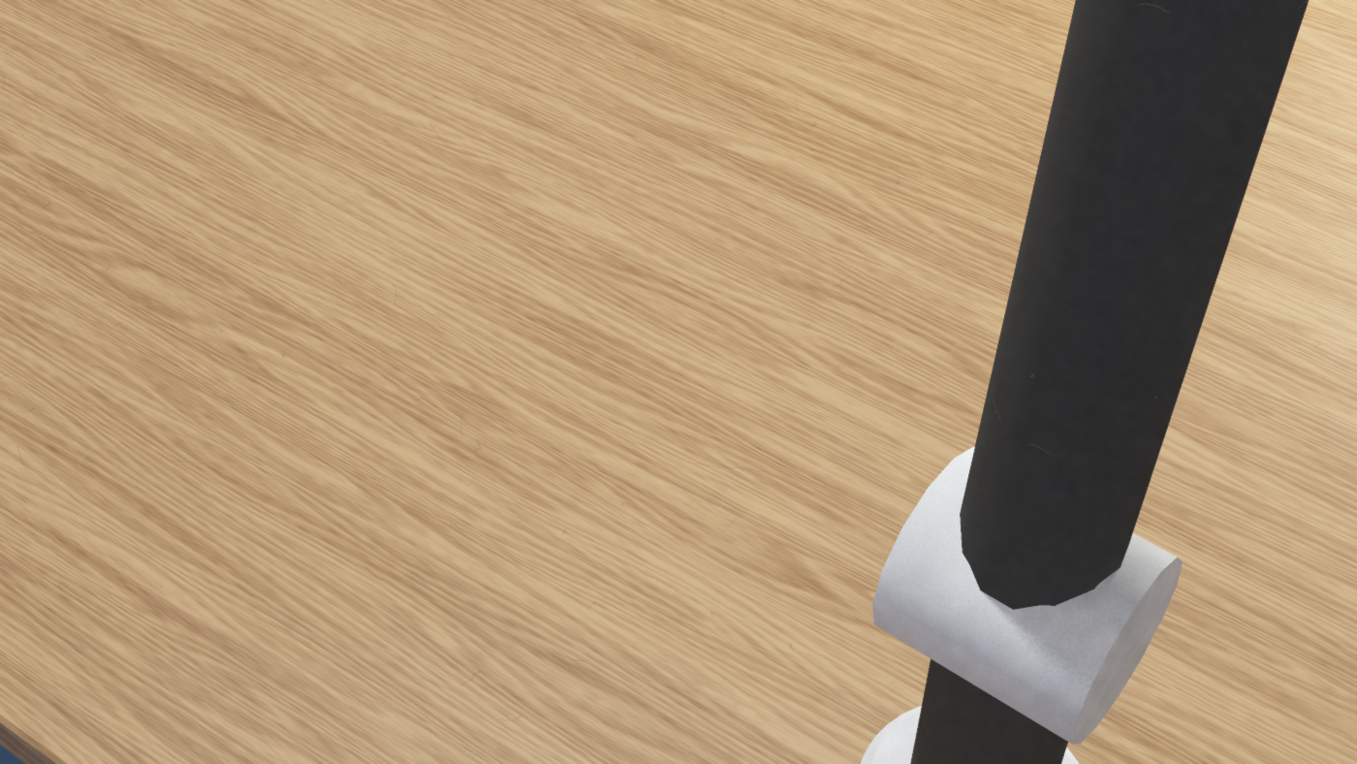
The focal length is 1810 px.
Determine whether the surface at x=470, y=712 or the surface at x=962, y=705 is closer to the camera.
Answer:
The surface at x=962, y=705
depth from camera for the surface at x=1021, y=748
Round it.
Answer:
58 centimetres
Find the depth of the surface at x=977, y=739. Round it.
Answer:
58 centimetres
